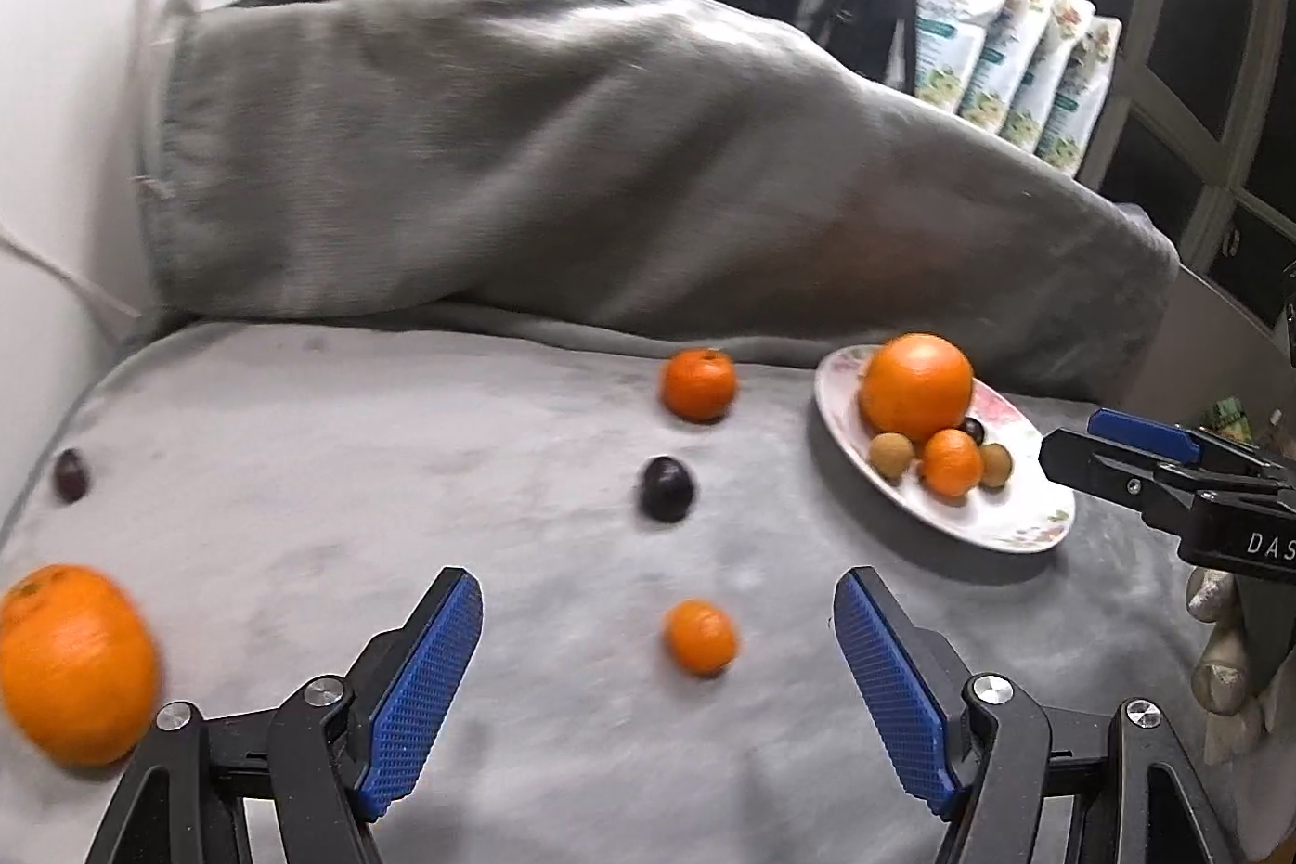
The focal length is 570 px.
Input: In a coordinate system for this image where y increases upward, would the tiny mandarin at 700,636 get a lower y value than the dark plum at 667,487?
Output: Yes
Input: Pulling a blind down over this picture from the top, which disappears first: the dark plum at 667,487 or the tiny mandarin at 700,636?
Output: The dark plum
